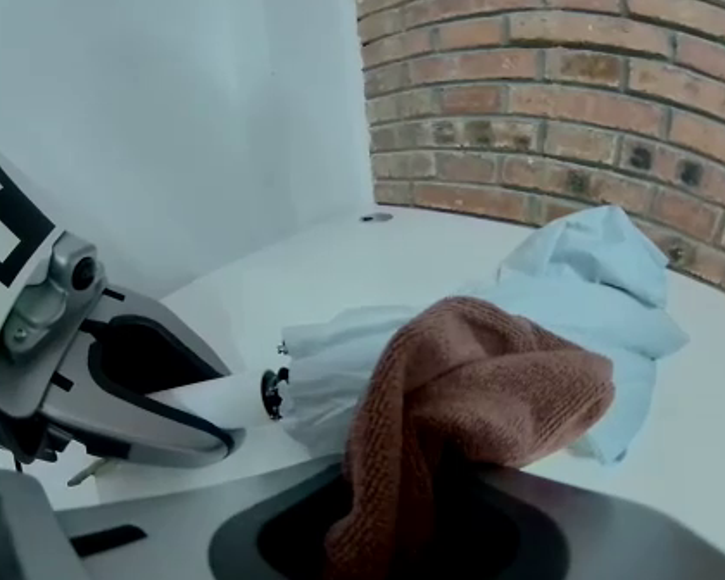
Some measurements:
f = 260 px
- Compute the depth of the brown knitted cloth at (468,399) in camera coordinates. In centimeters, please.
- 7.7 cm.
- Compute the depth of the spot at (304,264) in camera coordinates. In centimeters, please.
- 36.8 cm.
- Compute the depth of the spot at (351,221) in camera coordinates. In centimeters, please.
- 53.2 cm.
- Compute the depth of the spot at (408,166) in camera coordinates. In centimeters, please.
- 53.6 cm.
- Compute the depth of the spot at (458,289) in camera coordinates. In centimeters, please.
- 26.4 cm.
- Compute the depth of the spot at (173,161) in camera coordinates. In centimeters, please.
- 36.8 cm.
